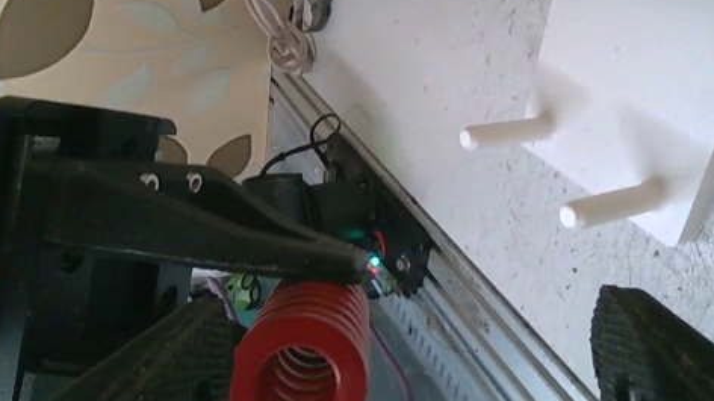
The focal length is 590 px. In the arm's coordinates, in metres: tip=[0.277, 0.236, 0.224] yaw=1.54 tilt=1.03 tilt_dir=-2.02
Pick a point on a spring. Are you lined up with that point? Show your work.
Spring: pixel (300, 368)
Spot straight below the gripper: right of the image
Gap right in the image ~ -0.051 m
Gap up in the image ~ -0.033 m
Image right, in the arm's axes = (cos(yaw), sin(yaw)) = (cos(1.54), sin(1.54)) = (0.031, 1.000)
Image up, in the arm's axes = (-sin(yaw), cos(yaw)) = (-1.000, 0.031)
Move = gap right * image right + gap up * image up = -0.051 * (0.031, 1.000) + (-0.033) * (-1.000, 0.031) = (0.031, -0.052) m
Goal = tip + move = (0.277, 0.236) + (0.031, -0.052) = (0.308, 0.184) m
Length of the move = sqrt(0.031**2 + (-0.052)**2) = 0.061 m
Lined up (within 0.02 m)? 0.061 >= 0.02, so no
